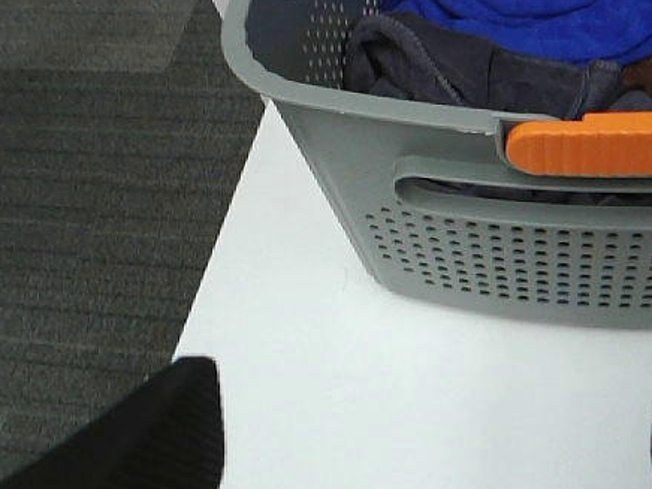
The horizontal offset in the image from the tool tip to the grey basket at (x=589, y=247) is 71 mm to the right.
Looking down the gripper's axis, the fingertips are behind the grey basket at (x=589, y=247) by 198 mm.
